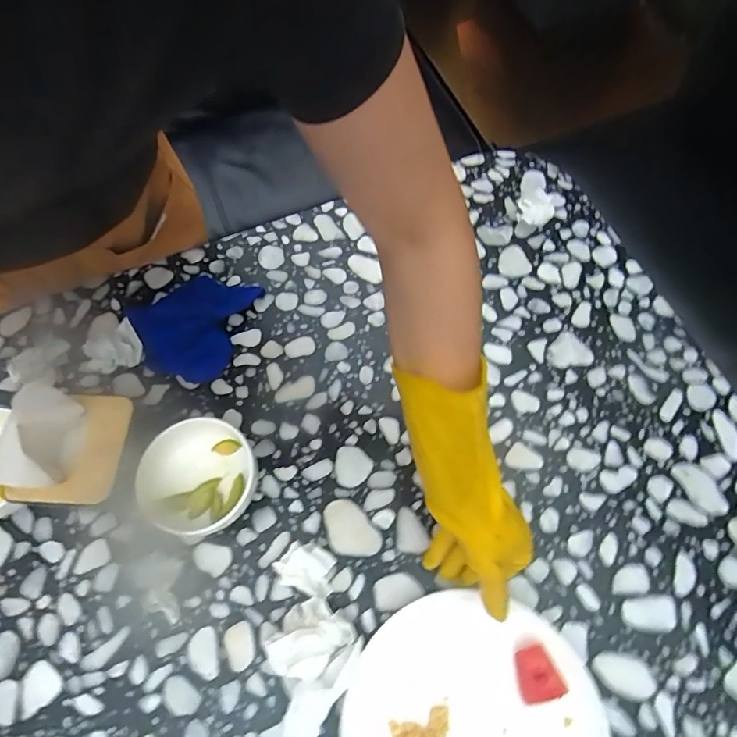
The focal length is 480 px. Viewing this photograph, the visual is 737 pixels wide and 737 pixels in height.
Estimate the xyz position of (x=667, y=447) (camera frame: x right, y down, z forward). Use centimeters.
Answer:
(32.9, 8.7, 52.6)

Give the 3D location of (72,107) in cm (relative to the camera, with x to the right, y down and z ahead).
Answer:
(-25.2, -22.2, 40.6)

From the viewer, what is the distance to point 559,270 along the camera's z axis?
0.622m

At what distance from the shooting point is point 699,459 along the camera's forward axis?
51.9 centimetres

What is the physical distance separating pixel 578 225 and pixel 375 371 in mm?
354

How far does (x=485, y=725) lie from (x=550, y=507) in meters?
0.209

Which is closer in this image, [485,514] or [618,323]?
[485,514]

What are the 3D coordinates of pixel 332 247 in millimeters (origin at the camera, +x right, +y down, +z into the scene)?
(-49, -165, 647)

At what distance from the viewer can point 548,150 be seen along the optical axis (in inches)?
54.62

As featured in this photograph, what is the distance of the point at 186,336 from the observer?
588mm

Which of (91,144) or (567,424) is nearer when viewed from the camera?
(91,144)

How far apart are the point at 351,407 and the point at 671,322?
40.6 centimetres

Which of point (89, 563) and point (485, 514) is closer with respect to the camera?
point (485, 514)

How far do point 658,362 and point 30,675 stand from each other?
747 millimetres

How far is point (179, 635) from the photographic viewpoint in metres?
0.471

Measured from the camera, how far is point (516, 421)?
54.5 cm

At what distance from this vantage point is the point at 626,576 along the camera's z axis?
474mm

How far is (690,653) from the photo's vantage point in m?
0.451

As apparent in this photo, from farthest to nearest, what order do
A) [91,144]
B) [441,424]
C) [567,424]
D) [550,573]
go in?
1. [567,424]
2. [550,573]
3. [91,144]
4. [441,424]

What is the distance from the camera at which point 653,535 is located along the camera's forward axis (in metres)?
0.493

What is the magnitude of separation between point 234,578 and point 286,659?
101 mm

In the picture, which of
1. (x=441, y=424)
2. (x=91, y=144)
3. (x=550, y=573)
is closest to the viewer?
(x=441, y=424)

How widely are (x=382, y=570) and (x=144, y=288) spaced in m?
0.463
